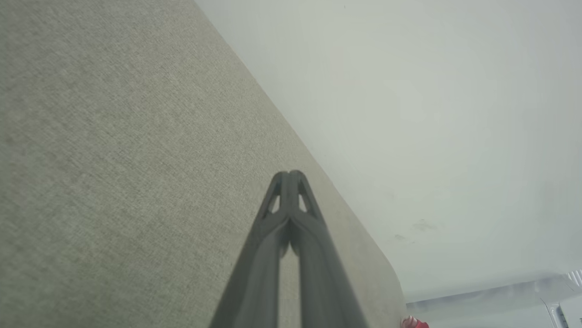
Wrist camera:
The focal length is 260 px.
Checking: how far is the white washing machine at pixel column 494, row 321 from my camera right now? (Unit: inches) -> 36.9
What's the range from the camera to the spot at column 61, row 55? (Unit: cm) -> 16.4
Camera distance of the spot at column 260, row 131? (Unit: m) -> 0.340
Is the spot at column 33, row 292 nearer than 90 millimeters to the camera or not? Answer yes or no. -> no
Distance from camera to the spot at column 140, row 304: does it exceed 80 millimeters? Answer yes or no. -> yes
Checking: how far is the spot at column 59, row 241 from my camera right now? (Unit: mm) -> 130
